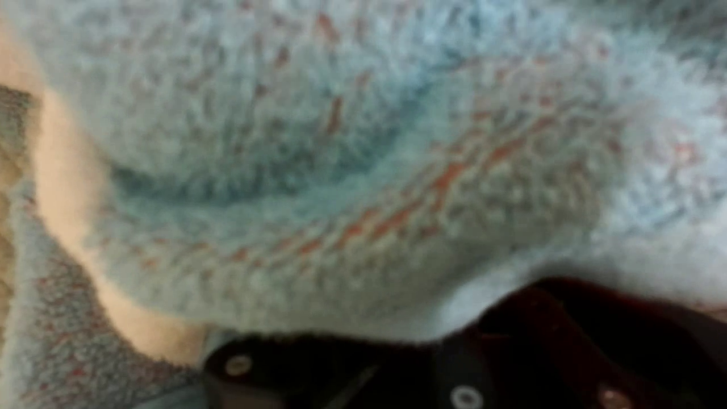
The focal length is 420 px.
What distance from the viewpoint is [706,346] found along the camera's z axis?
0.09 metres

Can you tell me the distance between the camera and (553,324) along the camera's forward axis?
92 millimetres

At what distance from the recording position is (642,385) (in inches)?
2.90

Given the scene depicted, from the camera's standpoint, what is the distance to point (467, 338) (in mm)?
87
